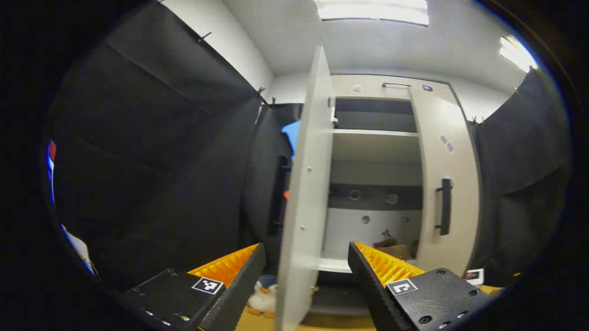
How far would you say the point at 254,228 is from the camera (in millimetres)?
919

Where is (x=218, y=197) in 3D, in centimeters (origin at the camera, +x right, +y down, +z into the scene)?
(-38.0, 17.5, 78.9)

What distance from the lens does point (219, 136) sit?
81.3 cm

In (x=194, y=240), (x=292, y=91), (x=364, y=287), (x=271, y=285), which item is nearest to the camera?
(x=364, y=287)

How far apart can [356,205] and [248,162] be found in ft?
2.26

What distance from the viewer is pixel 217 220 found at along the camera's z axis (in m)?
0.77

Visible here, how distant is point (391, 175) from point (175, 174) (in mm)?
893

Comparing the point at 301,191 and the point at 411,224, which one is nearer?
the point at 301,191

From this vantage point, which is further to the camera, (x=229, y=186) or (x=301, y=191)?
(x=229, y=186)

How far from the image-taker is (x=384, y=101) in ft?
1.71

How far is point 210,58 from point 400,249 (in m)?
1.16

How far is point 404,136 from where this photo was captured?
43.9 centimetres

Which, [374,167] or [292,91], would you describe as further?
[292,91]

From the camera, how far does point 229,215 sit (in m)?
0.85

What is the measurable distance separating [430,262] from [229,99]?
115.1 centimetres

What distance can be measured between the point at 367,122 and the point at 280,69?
6.080ft

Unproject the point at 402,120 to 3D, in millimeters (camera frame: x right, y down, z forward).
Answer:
(433, -214, 583)

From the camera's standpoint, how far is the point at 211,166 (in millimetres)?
763

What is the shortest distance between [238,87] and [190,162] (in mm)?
596

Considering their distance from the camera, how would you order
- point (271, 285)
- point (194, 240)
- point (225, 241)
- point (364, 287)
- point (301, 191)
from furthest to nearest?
point (225, 241) → point (194, 240) → point (271, 285) → point (301, 191) → point (364, 287)

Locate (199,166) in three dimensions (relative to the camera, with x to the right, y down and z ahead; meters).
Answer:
(-0.426, 0.003, 0.694)

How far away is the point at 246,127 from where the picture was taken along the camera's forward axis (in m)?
1.03

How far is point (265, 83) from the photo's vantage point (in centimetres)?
183.7
